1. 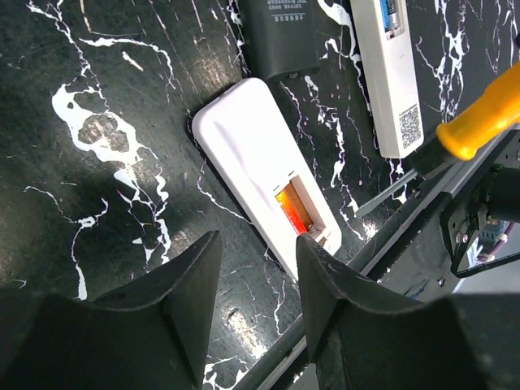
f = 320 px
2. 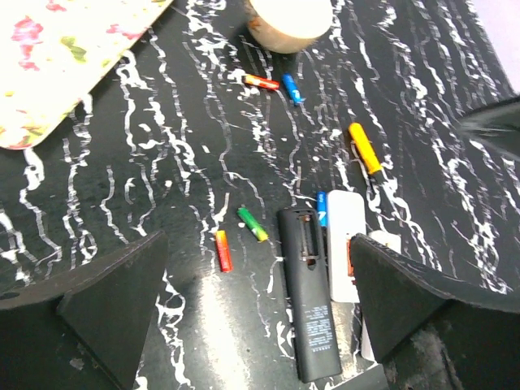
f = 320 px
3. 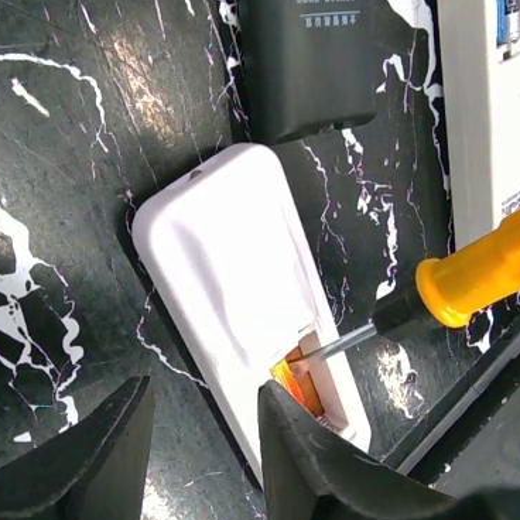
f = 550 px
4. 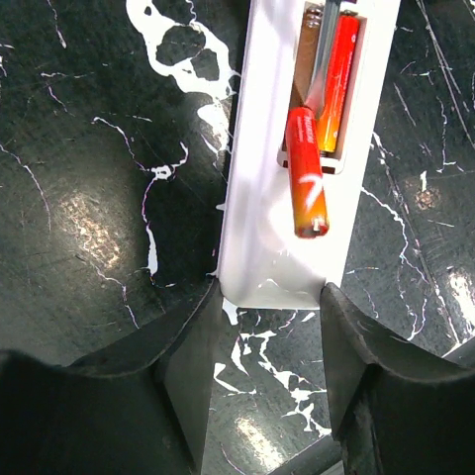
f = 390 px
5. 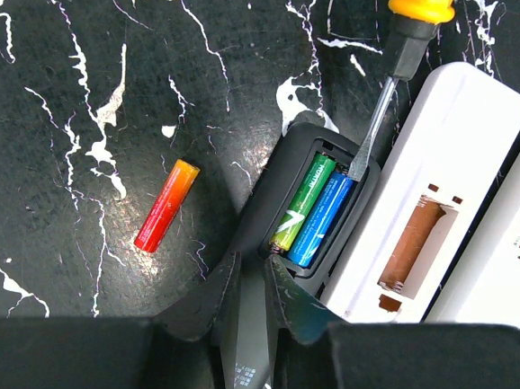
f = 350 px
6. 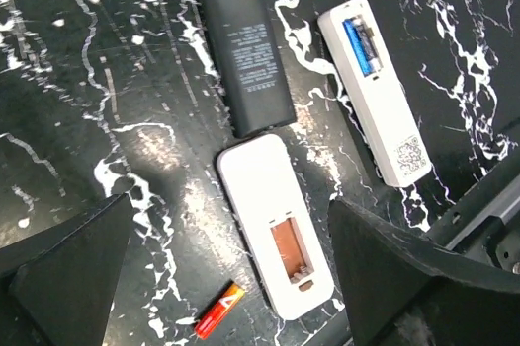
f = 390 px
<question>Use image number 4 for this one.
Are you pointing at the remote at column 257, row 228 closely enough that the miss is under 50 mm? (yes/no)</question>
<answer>Yes.</answer>
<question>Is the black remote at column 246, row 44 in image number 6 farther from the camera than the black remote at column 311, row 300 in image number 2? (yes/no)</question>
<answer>No.</answer>
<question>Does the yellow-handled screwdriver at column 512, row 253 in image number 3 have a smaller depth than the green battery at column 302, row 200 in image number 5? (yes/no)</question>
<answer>Yes.</answer>
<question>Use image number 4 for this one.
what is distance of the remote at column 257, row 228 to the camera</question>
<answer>138 mm.</answer>
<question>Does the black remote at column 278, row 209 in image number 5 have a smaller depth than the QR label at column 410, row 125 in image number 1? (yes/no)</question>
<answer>Yes.</answer>
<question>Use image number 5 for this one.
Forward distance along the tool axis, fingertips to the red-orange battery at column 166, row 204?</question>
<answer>20 mm.</answer>
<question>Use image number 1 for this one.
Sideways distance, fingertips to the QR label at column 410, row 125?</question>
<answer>118 mm right.</answer>
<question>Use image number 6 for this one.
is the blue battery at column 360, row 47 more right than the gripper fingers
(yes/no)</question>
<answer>Yes.</answer>
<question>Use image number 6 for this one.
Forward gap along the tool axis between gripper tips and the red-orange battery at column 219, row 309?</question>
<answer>8 mm.</answer>
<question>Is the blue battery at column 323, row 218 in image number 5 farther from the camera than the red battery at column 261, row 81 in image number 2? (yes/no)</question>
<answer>No.</answer>
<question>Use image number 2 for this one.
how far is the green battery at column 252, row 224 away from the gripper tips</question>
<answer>199 mm.</answer>
